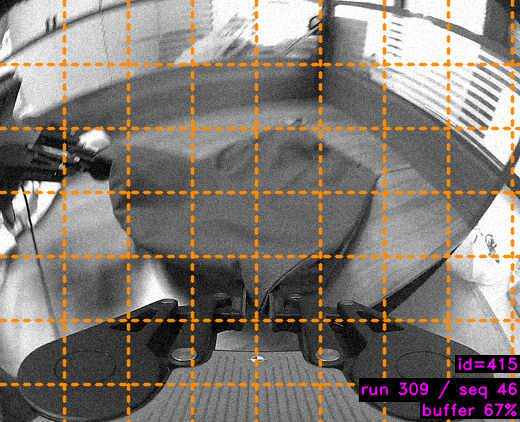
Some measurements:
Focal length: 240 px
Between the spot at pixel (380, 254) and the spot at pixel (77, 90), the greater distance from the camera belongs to the spot at pixel (77, 90).
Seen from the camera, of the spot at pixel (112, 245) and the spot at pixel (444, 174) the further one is the spot at pixel (444, 174).
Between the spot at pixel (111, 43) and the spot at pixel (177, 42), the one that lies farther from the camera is the spot at pixel (177, 42).
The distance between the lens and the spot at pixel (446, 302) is 18 in.
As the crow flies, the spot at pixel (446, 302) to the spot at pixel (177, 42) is 37 in.
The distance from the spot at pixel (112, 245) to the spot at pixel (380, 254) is 16 in.
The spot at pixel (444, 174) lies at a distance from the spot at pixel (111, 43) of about 32 in.
